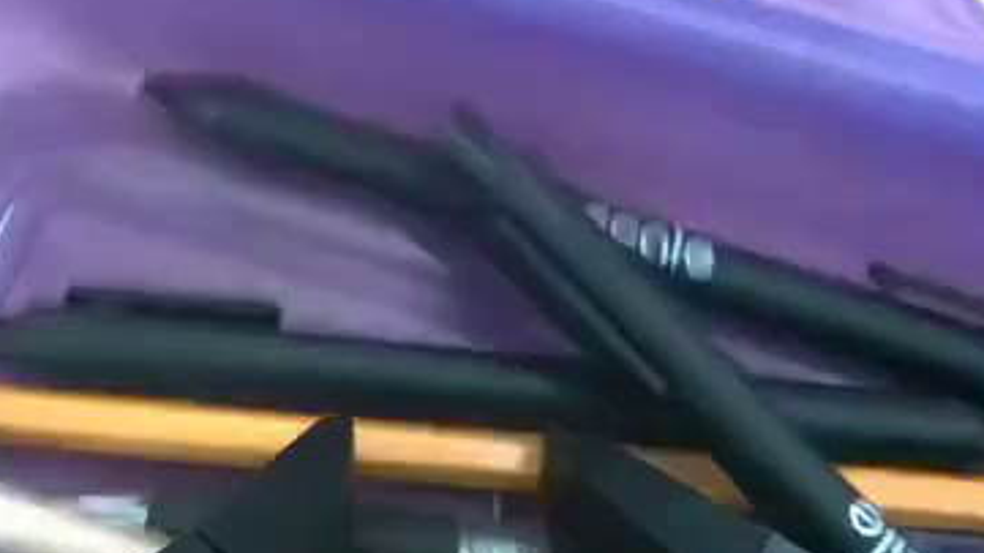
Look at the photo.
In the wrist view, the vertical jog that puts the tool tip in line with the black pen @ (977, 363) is 0.7 centimeters up.
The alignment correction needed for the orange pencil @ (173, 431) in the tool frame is 3.5 centimeters to the left and 0.1 centimeters up.
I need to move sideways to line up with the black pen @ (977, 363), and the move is 7.1 centimeters to the right.
